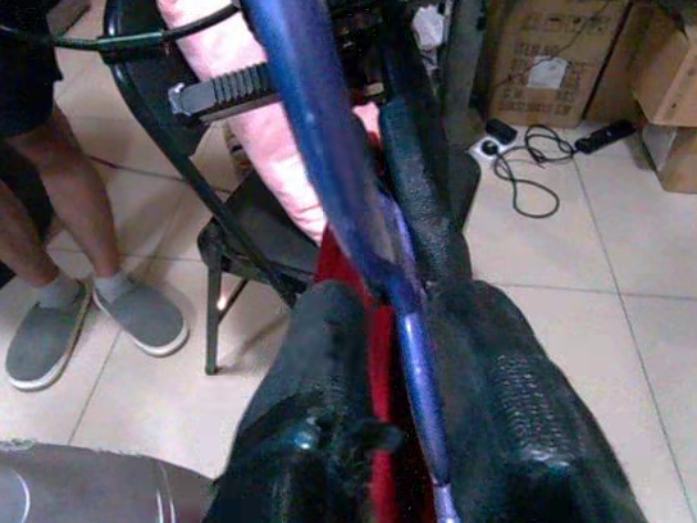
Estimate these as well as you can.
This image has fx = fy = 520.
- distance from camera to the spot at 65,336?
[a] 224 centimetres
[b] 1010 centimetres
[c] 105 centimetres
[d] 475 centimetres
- c
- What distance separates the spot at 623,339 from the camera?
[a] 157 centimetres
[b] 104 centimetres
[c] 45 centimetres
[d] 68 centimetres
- b
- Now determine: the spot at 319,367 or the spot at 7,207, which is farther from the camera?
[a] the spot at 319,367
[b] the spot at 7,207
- b
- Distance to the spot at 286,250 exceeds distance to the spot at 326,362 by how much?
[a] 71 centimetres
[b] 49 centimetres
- a
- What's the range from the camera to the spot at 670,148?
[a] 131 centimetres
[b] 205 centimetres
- a
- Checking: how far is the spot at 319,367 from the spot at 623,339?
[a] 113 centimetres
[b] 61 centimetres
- a
